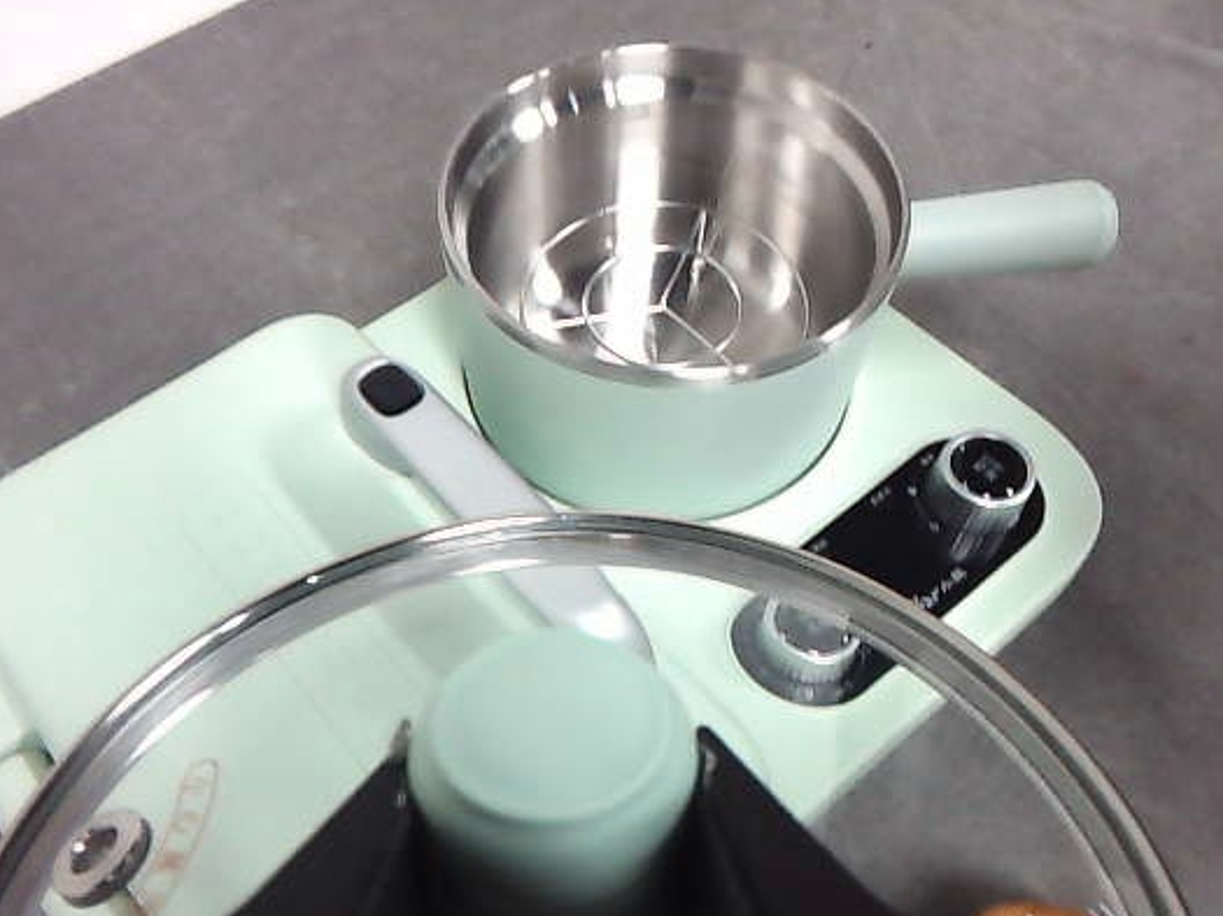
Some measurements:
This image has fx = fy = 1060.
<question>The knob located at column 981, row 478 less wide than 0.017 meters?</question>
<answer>no</answer>
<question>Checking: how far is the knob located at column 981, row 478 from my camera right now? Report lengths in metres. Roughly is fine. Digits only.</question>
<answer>0.37</answer>
